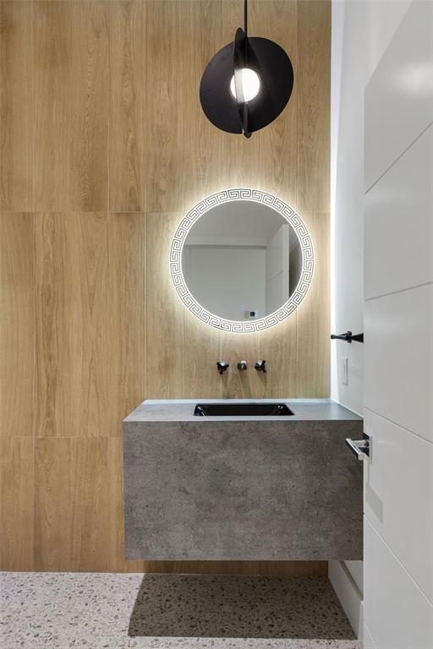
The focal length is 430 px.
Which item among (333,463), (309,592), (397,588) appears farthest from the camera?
(309,592)

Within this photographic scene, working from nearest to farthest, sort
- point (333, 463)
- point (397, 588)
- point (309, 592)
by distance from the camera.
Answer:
1. point (397, 588)
2. point (333, 463)
3. point (309, 592)

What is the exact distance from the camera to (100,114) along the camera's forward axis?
2.32 metres

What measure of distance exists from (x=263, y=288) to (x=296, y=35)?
136 centimetres

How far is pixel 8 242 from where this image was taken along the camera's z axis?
2.33 m

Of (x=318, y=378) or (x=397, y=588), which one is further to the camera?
(x=318, y=378)

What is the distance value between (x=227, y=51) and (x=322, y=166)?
880 mm

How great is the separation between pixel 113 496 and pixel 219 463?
85cm

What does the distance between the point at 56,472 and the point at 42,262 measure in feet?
3.70

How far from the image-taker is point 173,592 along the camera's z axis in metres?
2.12

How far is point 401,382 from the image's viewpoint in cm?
99

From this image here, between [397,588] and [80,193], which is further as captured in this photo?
[80,193]

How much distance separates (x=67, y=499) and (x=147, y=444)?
0.86 m

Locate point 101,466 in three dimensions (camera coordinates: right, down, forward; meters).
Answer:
(-0.61, 0.76, 2.30)

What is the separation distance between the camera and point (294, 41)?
2295 mm

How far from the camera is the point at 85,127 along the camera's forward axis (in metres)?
2.32

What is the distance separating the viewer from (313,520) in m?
1.73

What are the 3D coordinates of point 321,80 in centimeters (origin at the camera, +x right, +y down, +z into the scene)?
(56, -130, 229)

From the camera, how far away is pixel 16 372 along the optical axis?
2.32 meters

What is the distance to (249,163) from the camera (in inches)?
91.0

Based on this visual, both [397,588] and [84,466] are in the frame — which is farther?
[84,466]

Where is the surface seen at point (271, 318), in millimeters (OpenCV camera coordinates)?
(294, -34, 2293)

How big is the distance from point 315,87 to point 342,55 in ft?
0.74
